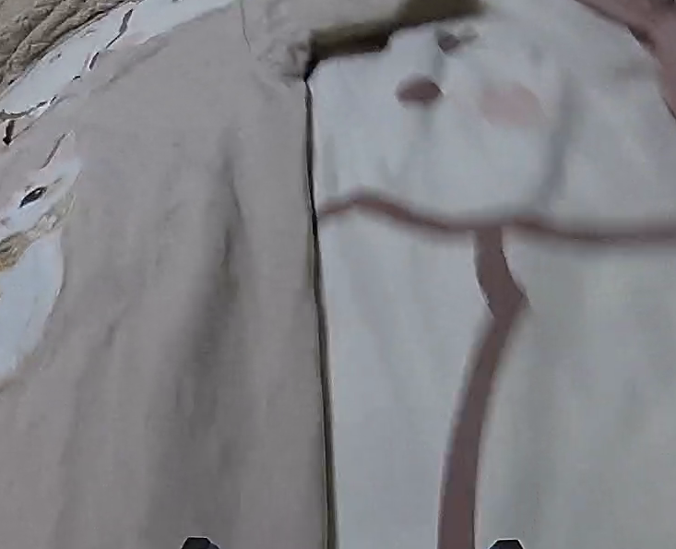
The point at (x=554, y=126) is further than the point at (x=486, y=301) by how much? Looks like 47 mm.
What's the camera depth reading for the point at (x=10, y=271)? I'd say 357 mm.
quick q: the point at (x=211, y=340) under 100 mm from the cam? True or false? False.
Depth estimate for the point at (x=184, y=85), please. I'd say 418 mm.
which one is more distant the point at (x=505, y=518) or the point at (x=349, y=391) Farther: the point at (x=349, y=391)
